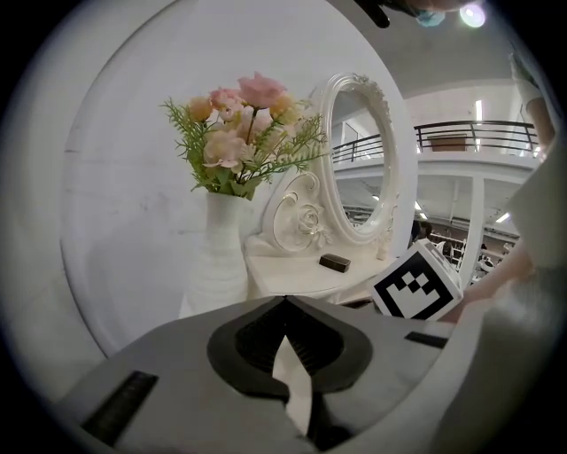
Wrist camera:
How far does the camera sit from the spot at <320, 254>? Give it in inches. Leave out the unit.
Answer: 14.3
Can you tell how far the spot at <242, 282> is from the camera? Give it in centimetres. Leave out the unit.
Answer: 18.2
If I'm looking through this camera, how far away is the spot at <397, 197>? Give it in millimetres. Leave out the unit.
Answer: 545
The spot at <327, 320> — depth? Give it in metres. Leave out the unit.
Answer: 0.063
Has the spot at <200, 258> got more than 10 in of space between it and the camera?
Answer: No.
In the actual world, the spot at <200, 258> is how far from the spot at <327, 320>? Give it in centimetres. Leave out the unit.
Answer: 16.9
